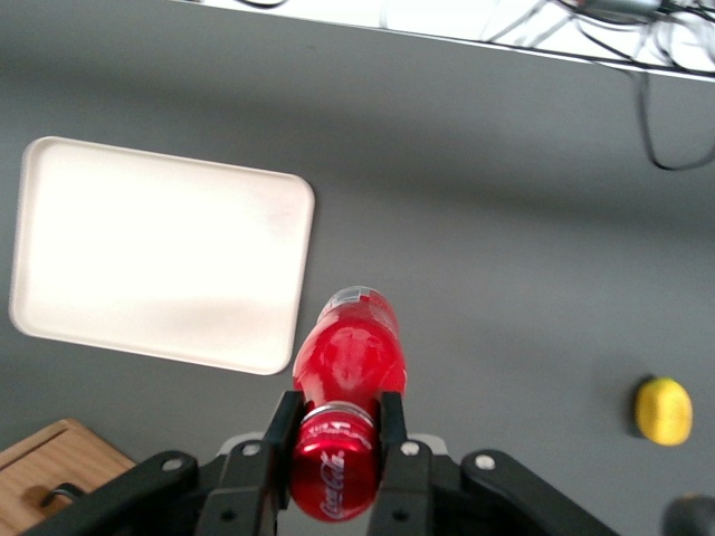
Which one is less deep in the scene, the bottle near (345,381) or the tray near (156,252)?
The bottle is the nearer one.
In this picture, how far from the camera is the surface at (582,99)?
The surface at (582,99) sits about 54.8 cm away.
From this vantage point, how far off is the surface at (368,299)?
The surface at (368,299) sits about 22.0 cm away.
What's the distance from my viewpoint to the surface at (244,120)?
About 55.4 cm.
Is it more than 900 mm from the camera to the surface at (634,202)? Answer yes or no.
No
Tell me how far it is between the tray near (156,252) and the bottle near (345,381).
Looks like 50.0 cm.
